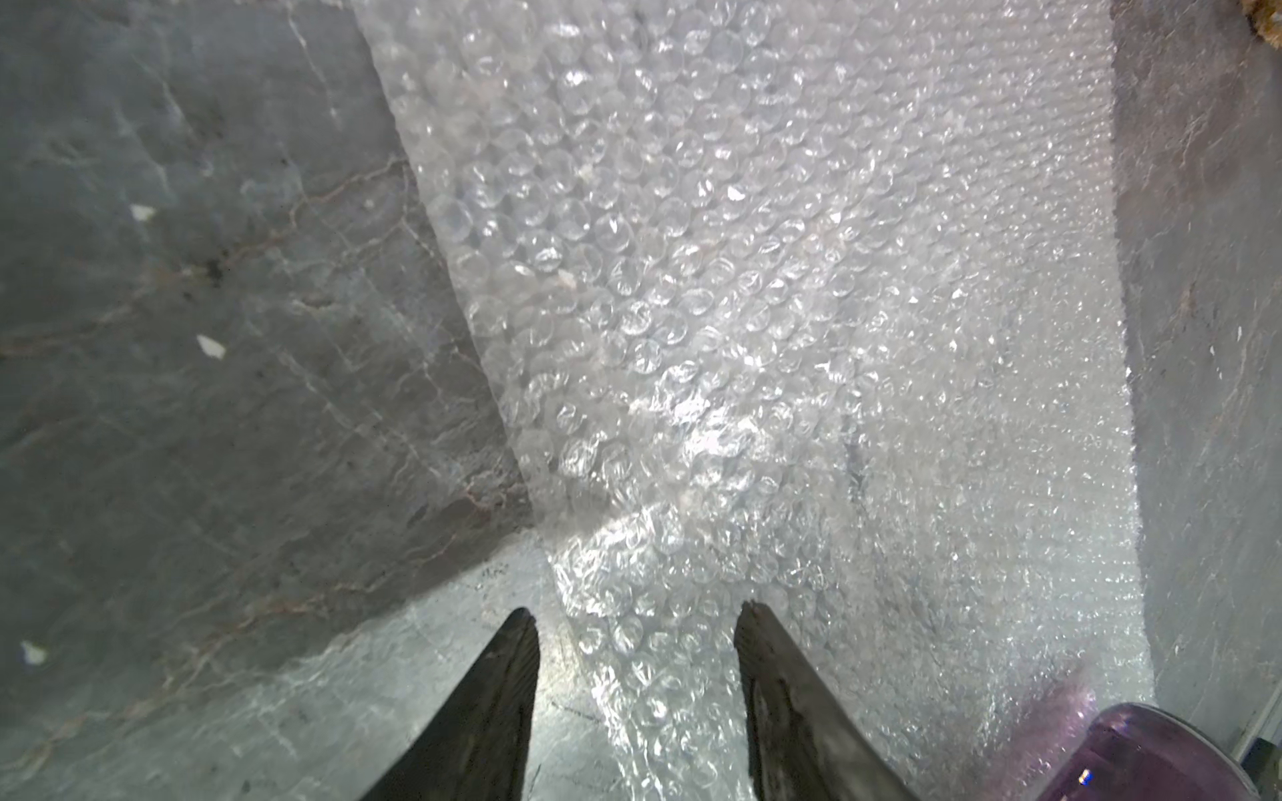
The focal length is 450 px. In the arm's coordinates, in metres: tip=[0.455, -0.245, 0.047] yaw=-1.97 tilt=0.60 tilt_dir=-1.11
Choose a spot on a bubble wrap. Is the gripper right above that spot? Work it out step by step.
Bubble wrap: pixel (772, 215)
Where the gripper would land: (599, 586)
Offset right in the picture: about 0.051 m
Offset up in the picture: about 0.095 m
Picture right, in the arm's axes = (cos(yaw), sin(yaw)) = (cos(-1.97), sin(-1.97)) = (-0.389, -0.921)
Picture up, in the arm's axes = (-sin(yaw), cos(yaw)) = (0.921, -0.389)
Move = offset right * picture right + offset up * picture up = 0.051 * (-0.389, -0.921) + 0.095 * (0.921, -0.389) = (0.068, -0.084) m
New position = tip + move = (0.455, -0.245) + (0.068, -0.084) = (0.523, -0.329) m
Length of the move = sqrt(0.068^2 + (-0.084)^2) = 0.108 m
Lined up (within 0.02 m)? 0.108 >= 0.02, so no
